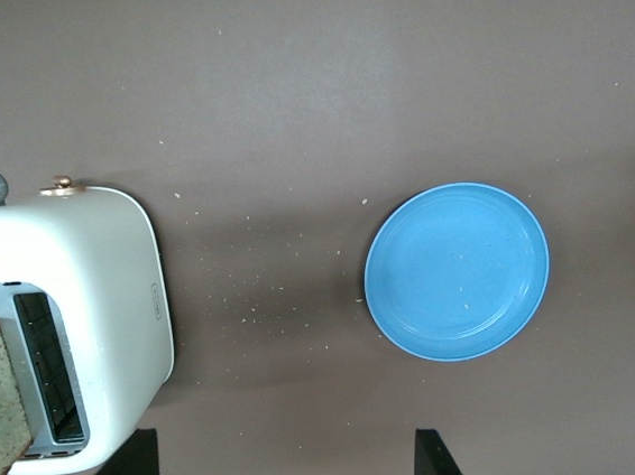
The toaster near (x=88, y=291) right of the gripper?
No.
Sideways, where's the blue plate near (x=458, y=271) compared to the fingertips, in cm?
Should be 16.8 cm right.
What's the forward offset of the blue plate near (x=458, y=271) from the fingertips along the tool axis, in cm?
The blue plate near (x=458, y=271) is 32.0 cm ahead.
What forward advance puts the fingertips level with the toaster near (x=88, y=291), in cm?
16.7 cm forward.
